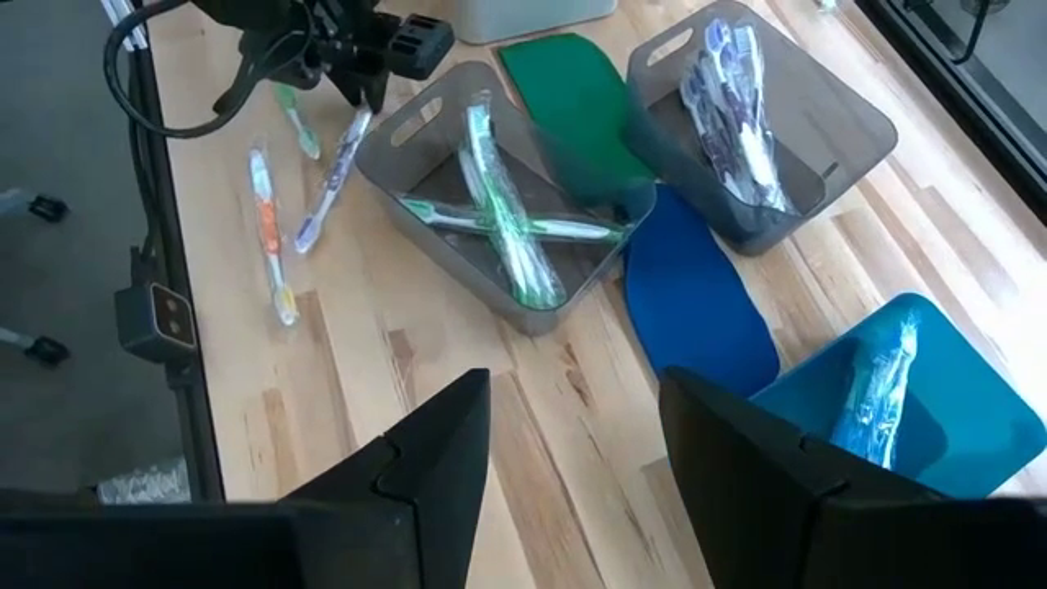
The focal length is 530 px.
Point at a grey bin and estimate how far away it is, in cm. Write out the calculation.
Location: (835, 133)
Edge pixels: (658, 35), (830, 203)
Size in pixels = √((830 − 658)² + (203 − 35)²) = 240 px
Physical size ≈ 21.6 cm
Depth = focal length × physical size ÷ size in pixels = 530 × 21.6 ÷ 240 = 47.7 cm
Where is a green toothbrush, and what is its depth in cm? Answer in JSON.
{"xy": [314, 149], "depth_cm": 48.0}
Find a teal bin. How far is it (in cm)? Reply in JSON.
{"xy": [972, 436], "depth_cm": 38.5}
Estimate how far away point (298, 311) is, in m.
0.43
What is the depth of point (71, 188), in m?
1.39
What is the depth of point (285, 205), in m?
0.46
